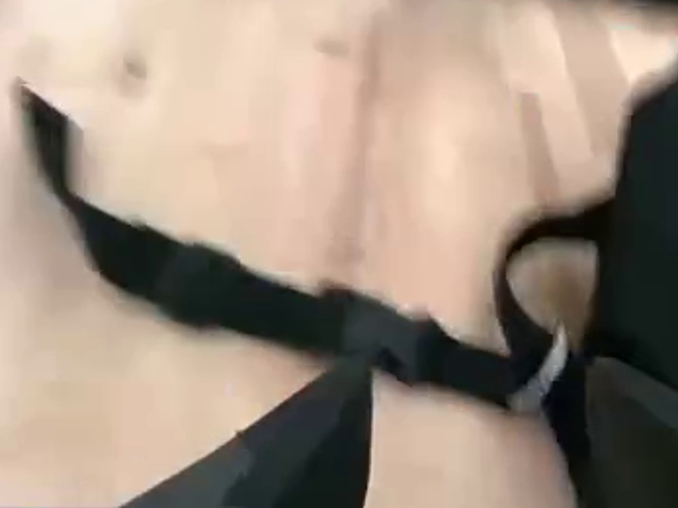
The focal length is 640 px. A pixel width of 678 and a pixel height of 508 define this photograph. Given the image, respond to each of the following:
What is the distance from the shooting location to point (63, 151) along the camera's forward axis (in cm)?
31.2

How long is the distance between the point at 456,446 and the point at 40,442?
145 millimetres

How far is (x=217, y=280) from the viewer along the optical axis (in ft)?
0.860

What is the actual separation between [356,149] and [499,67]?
0.142 m

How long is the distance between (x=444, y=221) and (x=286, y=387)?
4.82 inches

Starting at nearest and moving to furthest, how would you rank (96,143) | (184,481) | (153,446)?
(184,481) → (153,446) → (96,143)

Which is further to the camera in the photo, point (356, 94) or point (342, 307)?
point (356, 94)

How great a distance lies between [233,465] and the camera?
0.067 m

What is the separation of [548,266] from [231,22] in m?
0.251

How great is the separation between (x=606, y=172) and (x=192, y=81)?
0.243 meters

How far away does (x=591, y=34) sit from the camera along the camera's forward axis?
1.543 feet

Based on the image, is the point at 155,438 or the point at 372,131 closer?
the point at 155,438

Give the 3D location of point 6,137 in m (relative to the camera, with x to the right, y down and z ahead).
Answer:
(-0.154, -0.054, 0.321)

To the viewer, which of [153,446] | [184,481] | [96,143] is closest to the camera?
[184,481]

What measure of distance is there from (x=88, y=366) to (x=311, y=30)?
264 millimetres

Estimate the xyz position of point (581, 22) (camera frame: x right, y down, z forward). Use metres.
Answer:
(0.191, -0.182, 0.480)

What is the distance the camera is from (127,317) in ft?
0.856

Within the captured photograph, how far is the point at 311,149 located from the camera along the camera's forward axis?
34.1cm

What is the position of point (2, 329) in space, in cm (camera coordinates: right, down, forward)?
(-12.4, 2.9, 25.2)

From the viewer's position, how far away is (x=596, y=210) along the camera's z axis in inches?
10.85

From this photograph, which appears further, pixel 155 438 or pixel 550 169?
pixel 550 169

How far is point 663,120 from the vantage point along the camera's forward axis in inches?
9.75

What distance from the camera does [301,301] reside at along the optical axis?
0.263m
